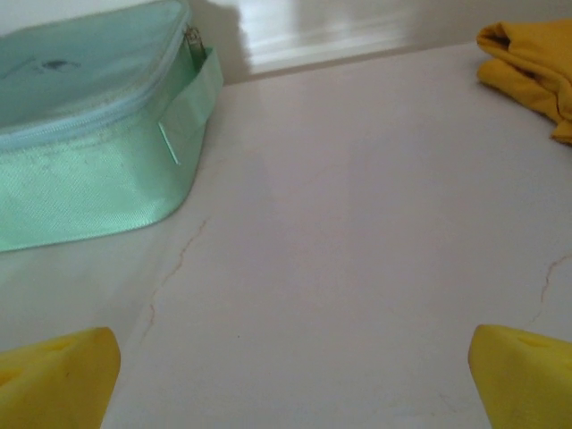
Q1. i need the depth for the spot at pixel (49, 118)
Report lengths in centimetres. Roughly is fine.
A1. 20 cm

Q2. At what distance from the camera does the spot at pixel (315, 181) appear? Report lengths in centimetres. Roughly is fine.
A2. 26 cm

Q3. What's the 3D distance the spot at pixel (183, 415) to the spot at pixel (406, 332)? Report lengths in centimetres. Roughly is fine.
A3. 11 cm

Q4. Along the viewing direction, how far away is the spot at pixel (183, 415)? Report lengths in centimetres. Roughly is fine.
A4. 16 cm

